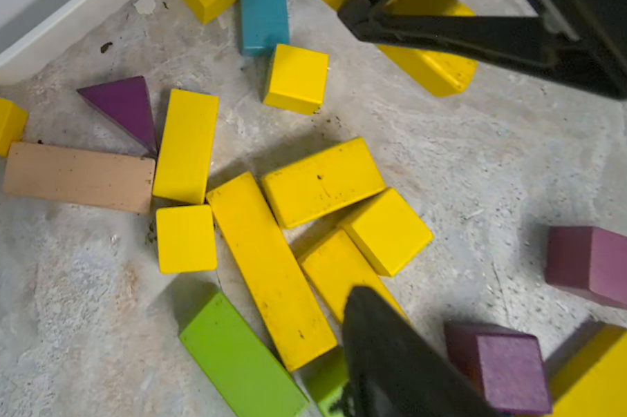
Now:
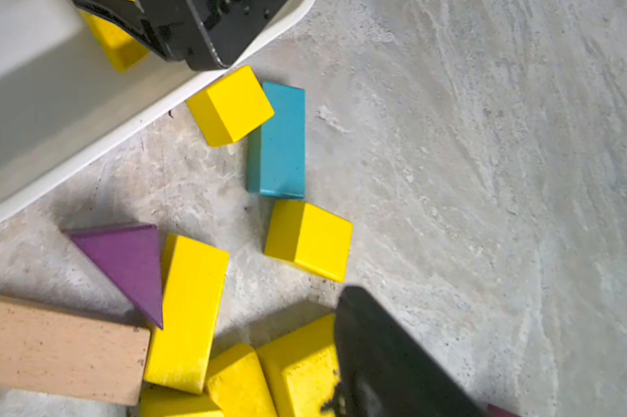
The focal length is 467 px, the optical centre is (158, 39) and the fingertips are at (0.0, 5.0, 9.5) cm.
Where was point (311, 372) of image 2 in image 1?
[297, 178]
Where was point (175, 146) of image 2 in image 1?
[173, 29]
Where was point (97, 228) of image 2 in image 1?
[104, 86]
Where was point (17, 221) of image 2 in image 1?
[53, 97]
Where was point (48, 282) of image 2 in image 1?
[80, 138]
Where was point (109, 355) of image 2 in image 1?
[122, 176]
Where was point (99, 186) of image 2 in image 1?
[113, 67]
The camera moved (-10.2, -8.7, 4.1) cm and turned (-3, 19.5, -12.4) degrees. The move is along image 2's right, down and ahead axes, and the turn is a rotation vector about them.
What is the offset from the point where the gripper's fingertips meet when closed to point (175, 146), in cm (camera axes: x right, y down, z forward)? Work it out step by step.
Match in image 1: (173, 29)
Lens distortion: small
With the camera's turn undone = (173, 29) rotated by (3, -19.5, 12.4) degrees = (15, -11)
Shift in x = 15 − 175 = -160 px
Pixels from centre = 15 − 158 = -143 px
Depth = (focal length × move right − pixels from centre × move ahead) ÷ shift = (467 × (-10.2) − (-143) × 4.1) ÷ (-160) = (-4763.4 − (-586.3)) ÷ (-160) = -4177.1 ÷ (-160) = 26.1 cm
Right of the camera ≈ 1.0 cm
Down from the camera ≈ 5.6 cm
From the fingertips = (right, down, depth) − fingertips = (1.0, 5.6, 26.1) − (0.0, 5.0, 9.5) = (1.0, 0.6, 16.6) cm
If I closed now, would that point be between the fingertips? no
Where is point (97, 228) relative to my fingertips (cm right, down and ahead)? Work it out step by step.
Match in image 1: (104, 86)
Lens distortion: small
With the camera's turn undone = (104, 86) rotated by (3, -19.5, 12.4) degrees = (-76, 33)
Shift in y = 33 − 228 = -195 px
Pixels from centre = 33 − 39 = -6 px
Depth = (focal length × move down − pixels from centre × move ahead) ÷ shift = (467 × (-8.7) − (-6) × 4.1) ÷ (-195) = (-4062.9 − (-24.6)) ÷ (-195) = -4038.3 ÷ (-195) = 20.7 cm
Right of the camera ≈ -2.7 cm
Down from the camera ≈ 7.9 cm
From the fingertips = (right, down, depth) − fingertips = (-2.7, 7.9, 20.7) − (0.0, 5.0, 9.5) = (-2.7, 2.9, 11.2) cm
If I closed now, would that point be between the fingertips? no
